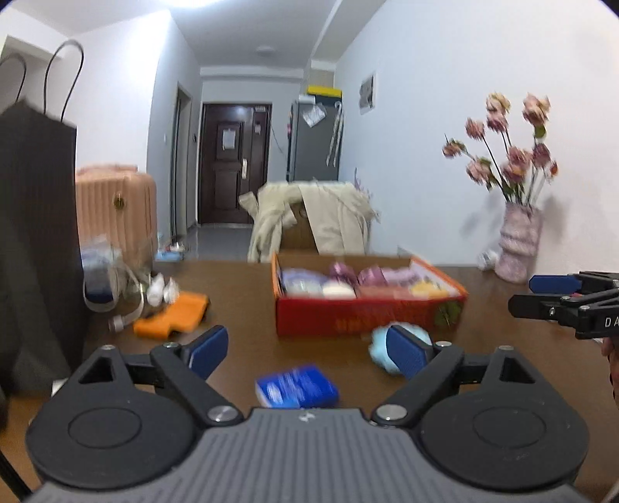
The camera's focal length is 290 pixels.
The spot at x=461, y=341 appears at a camera distance of 0.420 m.
Between the spot at x=217, y=263 and the spot at x=436, y=481, the nearer to the camera turns out to be the spot at x=436, y=481.
The spot at x=101, y=358 appears at a camera distance of 0.077 m.
From the viewpoint, the spot at x=153, y=112 is farther than the spot at x=474, y=187 by approximately 1.215 m.
Relative to the camera, the spot at x=314, y=274 sits at a depth of 0.589 m.
The distance from the spot at x=436, y=481 to the spot at x=153, y=112 is 3.058 m.
